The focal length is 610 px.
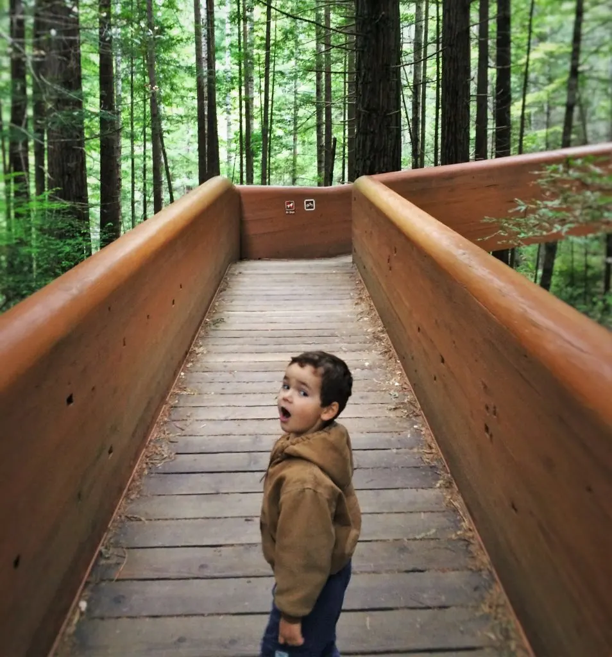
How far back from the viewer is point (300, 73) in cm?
1984

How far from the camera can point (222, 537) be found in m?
2.63

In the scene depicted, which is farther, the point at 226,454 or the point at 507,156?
the point at 507,156

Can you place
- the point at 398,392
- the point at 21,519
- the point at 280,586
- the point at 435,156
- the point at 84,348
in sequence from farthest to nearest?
the point at 435,156 > the point at 398,392 > the point at 84,348 > the point at 21,519 > the point at 280,586

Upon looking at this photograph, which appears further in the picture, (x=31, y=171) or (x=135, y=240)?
(x=135, y=240)

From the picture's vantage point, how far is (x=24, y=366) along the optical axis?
1.75 metres

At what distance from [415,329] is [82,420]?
2.26 m

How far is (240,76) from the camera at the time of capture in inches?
658

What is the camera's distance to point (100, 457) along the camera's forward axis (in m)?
2.54

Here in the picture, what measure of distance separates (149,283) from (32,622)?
6.31 feet

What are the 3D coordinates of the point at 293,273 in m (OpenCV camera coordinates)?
(-0.15, -0.67, 7.32)

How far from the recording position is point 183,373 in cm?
437

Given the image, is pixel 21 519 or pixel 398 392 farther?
pixel 398 392

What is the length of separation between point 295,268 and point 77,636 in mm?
5790

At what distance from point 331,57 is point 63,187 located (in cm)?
1544

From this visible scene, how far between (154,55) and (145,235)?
10648 millimetres

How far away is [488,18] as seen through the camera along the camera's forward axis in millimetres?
3670

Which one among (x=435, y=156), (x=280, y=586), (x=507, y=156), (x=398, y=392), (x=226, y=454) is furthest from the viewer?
(x=435, y=156)

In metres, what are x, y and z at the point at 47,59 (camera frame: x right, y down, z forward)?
(-0.82, -0.86, 1.94)

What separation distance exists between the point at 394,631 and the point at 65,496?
125cm

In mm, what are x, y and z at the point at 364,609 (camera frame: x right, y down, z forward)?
(216, 1035, 2238)

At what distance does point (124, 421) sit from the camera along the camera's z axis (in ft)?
9.61

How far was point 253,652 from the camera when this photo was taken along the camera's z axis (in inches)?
80.9
